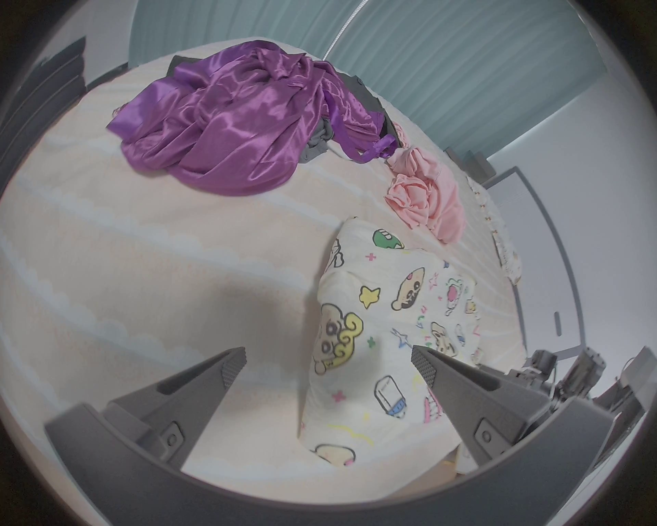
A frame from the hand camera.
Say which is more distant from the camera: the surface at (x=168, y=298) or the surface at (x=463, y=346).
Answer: surface at (x=463, y=346)
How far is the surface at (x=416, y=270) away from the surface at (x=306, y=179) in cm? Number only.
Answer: 16.5
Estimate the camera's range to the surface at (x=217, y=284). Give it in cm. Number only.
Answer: 11.9
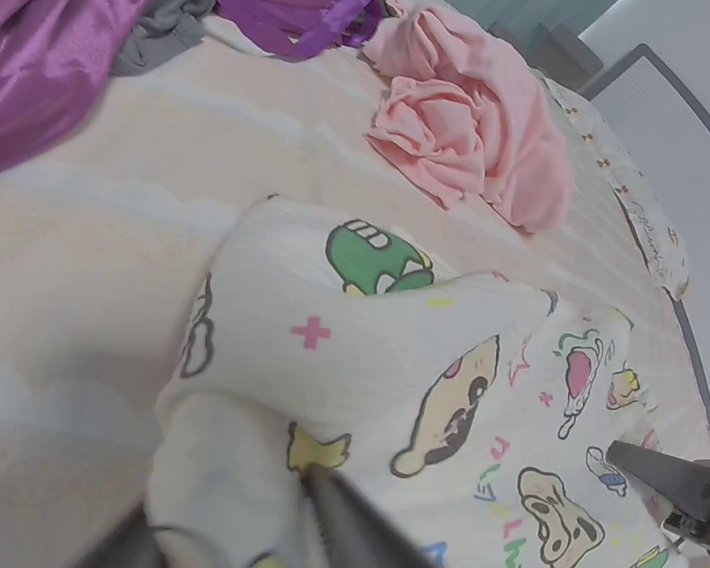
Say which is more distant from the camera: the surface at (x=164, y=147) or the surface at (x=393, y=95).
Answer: surface at (x=393, y=95)
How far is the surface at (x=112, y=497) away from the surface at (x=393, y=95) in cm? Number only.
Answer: 29.3
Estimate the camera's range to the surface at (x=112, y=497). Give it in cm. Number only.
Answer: 7.3
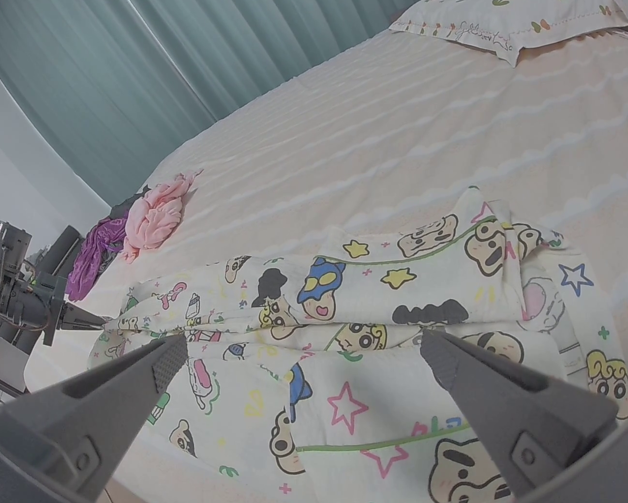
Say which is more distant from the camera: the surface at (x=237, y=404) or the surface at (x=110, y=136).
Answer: surface at (x=110, y=136)
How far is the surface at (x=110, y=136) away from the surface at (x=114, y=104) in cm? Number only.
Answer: 32.2
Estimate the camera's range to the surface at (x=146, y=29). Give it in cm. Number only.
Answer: 99.7
